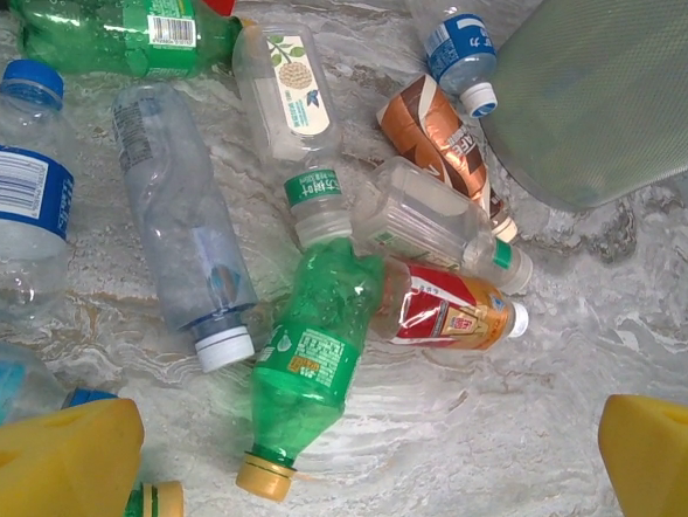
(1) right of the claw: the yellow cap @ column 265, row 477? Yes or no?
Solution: No.
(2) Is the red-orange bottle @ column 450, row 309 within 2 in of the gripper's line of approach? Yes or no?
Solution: No.
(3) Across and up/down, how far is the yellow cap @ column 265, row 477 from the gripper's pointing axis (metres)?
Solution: Left 0.055 m, then down 0.147 m.
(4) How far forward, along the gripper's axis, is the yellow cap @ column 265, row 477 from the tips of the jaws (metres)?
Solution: About 0.102 m.
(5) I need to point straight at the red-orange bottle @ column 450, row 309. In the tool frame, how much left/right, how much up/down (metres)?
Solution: Right 0.058 m, then down 0.102 m.
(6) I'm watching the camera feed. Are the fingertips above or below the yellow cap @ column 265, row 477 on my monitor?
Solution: Above.
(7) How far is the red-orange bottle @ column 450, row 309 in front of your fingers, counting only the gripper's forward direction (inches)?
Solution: About 7.9 in.
